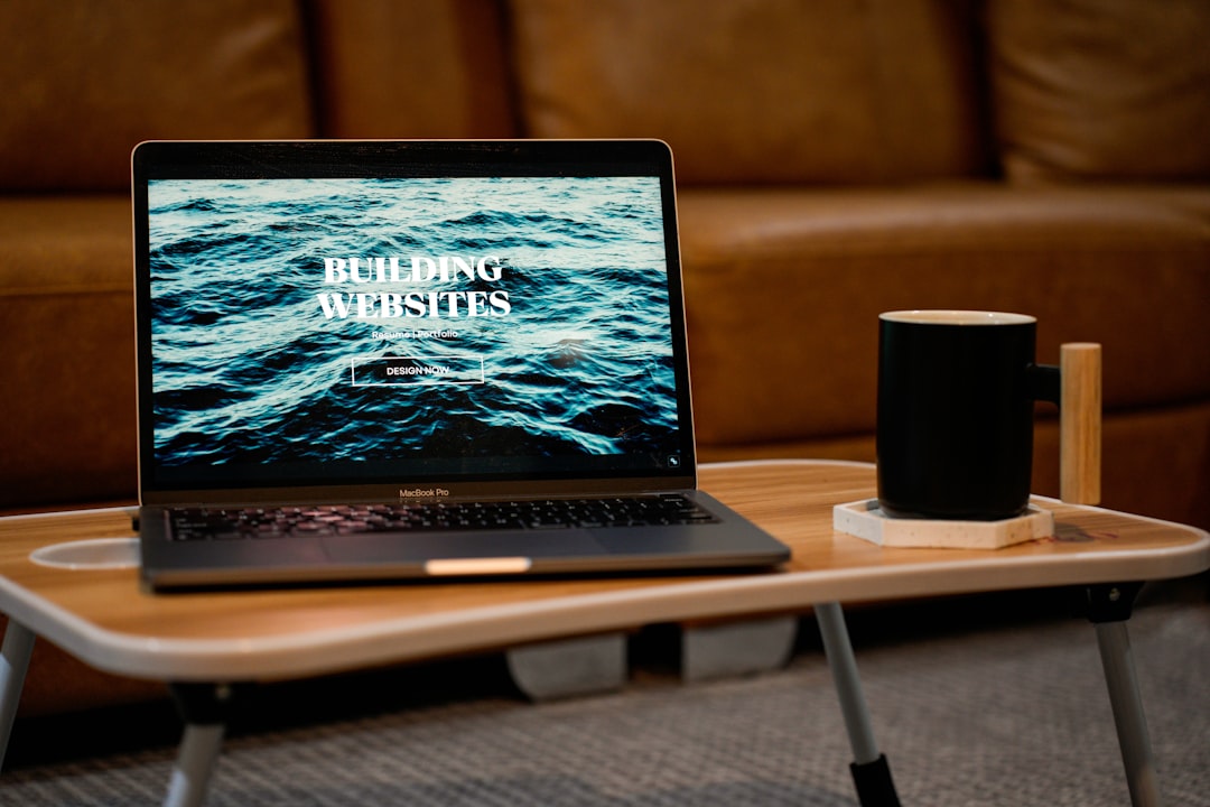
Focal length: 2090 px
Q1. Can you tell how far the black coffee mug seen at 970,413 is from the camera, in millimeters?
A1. 1060

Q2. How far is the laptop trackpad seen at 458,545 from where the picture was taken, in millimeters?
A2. 1005

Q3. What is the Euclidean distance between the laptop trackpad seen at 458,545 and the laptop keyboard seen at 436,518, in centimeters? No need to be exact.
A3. 6

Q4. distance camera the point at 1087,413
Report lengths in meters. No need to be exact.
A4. 1.05

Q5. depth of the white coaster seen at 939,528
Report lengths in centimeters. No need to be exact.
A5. 105

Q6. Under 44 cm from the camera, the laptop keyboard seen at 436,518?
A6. no

